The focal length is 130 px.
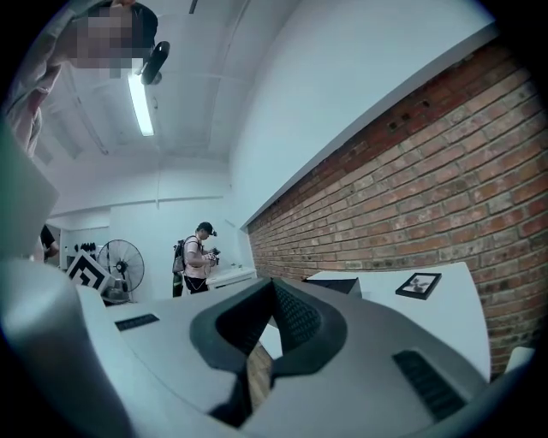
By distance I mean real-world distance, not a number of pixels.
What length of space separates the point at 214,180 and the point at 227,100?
148.7 centimetres

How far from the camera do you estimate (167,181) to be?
2.028m

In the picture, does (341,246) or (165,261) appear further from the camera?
(165,261)

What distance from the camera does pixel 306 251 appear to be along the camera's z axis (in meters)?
1.001

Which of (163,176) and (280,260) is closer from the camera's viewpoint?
(280,260)

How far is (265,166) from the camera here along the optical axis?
1.179 meters

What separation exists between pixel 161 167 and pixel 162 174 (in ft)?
0.657

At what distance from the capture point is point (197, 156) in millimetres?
2392

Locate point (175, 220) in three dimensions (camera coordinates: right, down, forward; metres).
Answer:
(-1.742, 0.055, 1.949)

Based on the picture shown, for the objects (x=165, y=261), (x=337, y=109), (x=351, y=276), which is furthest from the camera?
(x=165, y=261)

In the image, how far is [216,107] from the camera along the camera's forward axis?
1.537 meters

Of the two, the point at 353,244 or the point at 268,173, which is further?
the point at 268,173

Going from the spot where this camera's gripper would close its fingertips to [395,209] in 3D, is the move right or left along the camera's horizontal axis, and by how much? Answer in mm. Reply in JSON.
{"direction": "right", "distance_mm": 532}

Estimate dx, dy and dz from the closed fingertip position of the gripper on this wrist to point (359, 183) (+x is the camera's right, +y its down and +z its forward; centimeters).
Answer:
(43.9, -22.7, 48.3)

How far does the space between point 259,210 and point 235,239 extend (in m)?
1.094

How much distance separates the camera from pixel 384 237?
1.639ft

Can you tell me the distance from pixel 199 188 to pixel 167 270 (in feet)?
5.215

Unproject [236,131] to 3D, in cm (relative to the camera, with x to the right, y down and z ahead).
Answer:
(-68.3, -152.3, 200.1)

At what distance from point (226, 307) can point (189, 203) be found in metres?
2.607

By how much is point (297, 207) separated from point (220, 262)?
1.742 meters

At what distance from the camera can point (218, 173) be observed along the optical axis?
8.354 feet

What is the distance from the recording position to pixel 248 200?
1.666 meters

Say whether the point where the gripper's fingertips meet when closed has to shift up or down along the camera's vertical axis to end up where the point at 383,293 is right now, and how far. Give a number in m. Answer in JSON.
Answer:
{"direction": "down", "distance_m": 0.215}

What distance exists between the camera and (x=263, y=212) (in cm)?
164.7

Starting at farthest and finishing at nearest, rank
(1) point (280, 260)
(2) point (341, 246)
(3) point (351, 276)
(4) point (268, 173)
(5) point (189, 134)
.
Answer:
(5) point (189, 134), (1) point (280, 260), (4) point (268, 173), (2) point (341, 246), (3) point (351, 276)

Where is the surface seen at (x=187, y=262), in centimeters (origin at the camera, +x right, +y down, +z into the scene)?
(-103.1, 53.3, 131.6)

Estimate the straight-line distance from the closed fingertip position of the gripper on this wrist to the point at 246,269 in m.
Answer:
1.673
